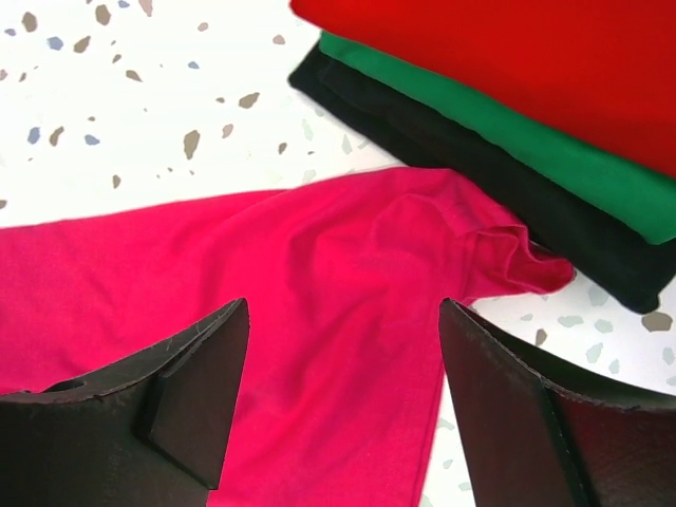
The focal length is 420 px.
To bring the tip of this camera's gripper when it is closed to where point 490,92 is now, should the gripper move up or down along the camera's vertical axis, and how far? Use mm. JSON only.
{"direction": "up", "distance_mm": 96}

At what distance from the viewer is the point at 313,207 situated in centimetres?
31.5

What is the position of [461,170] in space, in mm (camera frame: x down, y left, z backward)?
(-56, -72, -260)

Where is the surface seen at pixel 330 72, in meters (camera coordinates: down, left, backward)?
(-0.124, 0.011, -0.274)

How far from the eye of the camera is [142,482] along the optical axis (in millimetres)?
73

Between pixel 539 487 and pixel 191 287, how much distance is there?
0.29 metres

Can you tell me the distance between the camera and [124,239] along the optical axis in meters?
0.34

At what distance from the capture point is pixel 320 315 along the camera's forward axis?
31.1 cm

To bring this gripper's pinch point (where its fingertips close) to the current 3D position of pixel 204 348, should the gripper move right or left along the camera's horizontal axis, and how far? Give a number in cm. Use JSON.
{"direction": "left", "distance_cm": 3.4}

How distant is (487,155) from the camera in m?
0.23

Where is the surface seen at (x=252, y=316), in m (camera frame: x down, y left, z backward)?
(0.043, 0.071, -0.316)

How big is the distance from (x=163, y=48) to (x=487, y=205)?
28.7 centimetres

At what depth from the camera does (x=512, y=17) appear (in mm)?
178

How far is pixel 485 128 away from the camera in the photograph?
8.60 inches

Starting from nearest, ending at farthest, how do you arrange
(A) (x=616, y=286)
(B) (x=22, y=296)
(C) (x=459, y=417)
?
(C) (x=459, y=417)
(A) (x=616, y=286)
(B) (x=22, y=296)

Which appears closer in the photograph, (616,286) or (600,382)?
(600,382)

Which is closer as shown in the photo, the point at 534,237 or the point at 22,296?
the point at 534,237

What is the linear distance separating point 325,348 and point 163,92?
24.5cm

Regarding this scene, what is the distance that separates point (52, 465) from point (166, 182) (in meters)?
0.32

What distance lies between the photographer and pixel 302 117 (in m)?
0.32

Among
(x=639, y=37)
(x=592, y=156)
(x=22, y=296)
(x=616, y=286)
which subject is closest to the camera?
(x=639, y=37)

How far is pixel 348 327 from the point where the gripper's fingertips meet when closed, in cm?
16.3

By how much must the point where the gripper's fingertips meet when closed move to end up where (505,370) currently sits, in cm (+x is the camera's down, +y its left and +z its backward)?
(0.5, -3.5, 6.2)

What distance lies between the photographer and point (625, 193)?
0.20m

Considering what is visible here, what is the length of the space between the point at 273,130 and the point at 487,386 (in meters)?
0.28

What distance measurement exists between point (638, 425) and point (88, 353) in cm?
38.2

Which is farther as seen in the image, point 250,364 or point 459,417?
point 250,364
